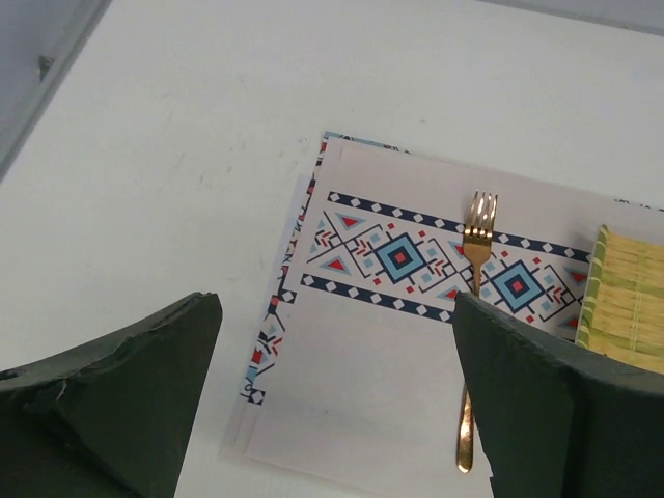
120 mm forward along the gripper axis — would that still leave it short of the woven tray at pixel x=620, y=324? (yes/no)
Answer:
no
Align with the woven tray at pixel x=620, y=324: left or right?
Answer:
right
